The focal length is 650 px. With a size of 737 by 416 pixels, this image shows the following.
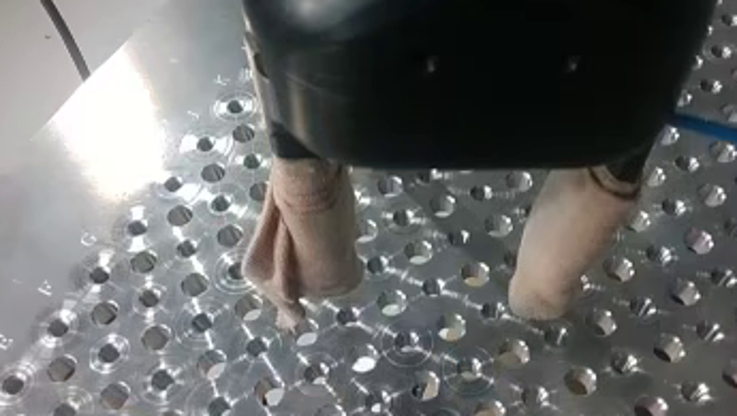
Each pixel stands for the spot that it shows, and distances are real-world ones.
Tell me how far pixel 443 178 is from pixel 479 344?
0.062 m

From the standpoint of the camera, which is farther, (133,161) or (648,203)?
(133,161)

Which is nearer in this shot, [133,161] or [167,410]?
[167,410]

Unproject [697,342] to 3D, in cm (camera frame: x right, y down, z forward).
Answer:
(9.6, 3.9, 18.5)

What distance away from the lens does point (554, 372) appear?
0.184m

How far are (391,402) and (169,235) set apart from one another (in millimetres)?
95

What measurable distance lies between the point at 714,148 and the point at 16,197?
246 millimetres

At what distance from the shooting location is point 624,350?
185mm

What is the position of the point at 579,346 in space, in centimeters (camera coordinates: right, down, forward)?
(6.2, 4.1, 18.7)

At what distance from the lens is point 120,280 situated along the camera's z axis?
21.4cm

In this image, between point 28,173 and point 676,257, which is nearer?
point 676,257

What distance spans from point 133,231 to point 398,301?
9.4 cm

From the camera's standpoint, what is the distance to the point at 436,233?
21.3 centimetres

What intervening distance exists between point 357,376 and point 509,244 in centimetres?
6.5

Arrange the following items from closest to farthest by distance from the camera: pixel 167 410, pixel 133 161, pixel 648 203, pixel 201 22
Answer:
pixel 167 410
pixel 648 203
pixel 133 161
pixel 201 22

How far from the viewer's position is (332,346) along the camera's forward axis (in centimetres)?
19.5

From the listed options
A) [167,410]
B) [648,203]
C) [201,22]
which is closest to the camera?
[167,410]

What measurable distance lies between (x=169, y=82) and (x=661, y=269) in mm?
194

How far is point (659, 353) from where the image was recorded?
0.605ft

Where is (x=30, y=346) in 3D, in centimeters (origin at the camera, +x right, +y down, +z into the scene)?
(-10.3, 4.3, 20.4)

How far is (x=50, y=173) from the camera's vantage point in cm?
24.1

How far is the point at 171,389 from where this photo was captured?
0.631 feet

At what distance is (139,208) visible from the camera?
0.753ft
